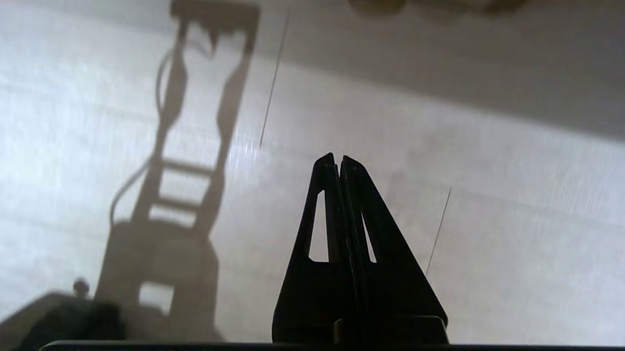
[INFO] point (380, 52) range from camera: 43.2 cm.
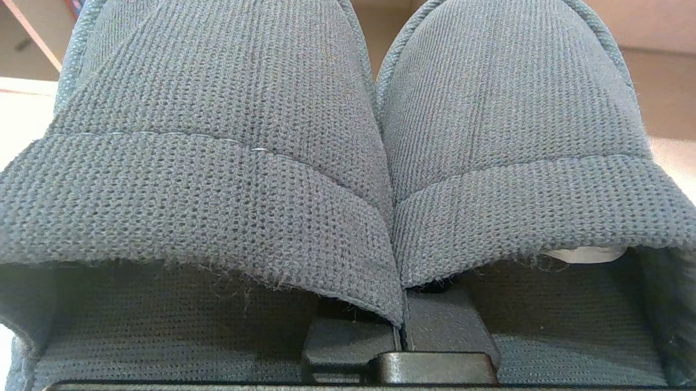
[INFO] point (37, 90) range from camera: 86.1 cm.
